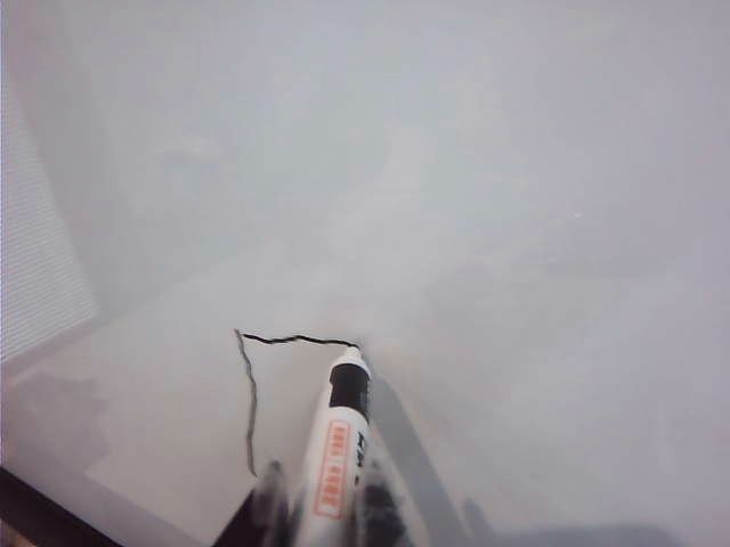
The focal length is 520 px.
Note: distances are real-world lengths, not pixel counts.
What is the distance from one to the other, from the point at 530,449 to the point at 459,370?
0.110 feet

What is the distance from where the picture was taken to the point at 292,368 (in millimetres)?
220

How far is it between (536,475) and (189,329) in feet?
0.555

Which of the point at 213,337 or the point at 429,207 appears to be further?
the point at 213,337

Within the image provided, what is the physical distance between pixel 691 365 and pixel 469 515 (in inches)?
4.07

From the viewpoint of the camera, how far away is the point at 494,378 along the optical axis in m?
0.165

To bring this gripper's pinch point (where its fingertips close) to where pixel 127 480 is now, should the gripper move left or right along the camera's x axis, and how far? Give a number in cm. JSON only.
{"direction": "left", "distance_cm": 16.3}

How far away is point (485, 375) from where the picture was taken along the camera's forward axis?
166mm

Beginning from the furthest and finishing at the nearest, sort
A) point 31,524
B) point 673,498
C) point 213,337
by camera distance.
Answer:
point 31,524 > point 213,337 > point 673,498

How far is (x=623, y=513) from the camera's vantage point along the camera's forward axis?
15.9 cm

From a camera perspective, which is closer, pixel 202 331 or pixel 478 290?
pixel 478 290

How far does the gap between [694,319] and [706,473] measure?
0.044m

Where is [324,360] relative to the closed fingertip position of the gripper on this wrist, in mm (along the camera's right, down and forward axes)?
(-10, -2, 110)

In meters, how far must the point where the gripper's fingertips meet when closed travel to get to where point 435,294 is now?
0.082

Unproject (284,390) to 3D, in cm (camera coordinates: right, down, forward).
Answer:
(-3.8, 5.2, 22.9)

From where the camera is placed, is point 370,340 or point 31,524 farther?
point 31,524

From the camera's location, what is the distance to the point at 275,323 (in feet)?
0.705

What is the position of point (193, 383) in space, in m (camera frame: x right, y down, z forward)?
(-0.093, 0.058, 0.271)

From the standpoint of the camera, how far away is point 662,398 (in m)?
0.138

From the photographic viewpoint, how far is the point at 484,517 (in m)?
0.192

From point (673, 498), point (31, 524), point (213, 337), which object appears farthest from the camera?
point (31, 524)

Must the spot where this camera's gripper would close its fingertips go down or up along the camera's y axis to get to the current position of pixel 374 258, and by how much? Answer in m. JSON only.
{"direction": "up", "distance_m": 0.042}

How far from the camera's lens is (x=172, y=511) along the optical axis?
344mm

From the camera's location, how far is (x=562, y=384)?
0.501 ft

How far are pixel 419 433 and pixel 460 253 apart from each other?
75 millimetres

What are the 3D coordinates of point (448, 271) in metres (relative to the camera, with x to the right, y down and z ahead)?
(0.024, 0.000, 0.162)
